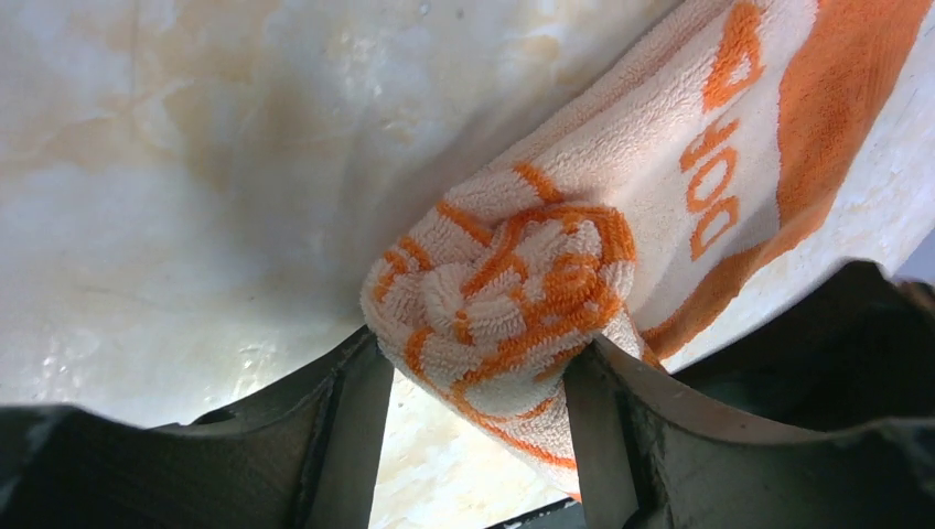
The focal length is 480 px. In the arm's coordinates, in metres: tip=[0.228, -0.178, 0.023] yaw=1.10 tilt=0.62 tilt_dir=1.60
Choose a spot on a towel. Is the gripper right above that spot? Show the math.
Towel: pixel (605, 236)
Going straight down, the gripper lands at: (475, 326)
Offset right in the picture: about 0.025 m
Offset up in the picture: about 0.036 m
Picture right, in the arm's axes = (cos(yaw), sin(yaw)) = (cos(1.10), sin(1.10)) = (0.454, 0.891)
Picture up, in the arm's axes = (-sin(yaw), cos(yaw)) = (-0.891, 0.454)
Move = offset right * picture right + offset up * picture up = 0.025 * (0.454, 0.891) + 0.036 * (-0.891, 0.454) = (-0.021, 0.039) m
Goal = tip + move = (0.228, -0.178) + (-0.021, 0.039) = (0.207, -0.139) m
Distance to move = sqrt((-0.021)^2 + 0.039^2) = 0.044 m
Lined up (within 0.02 m)? 0.044 >= 0.02, so no
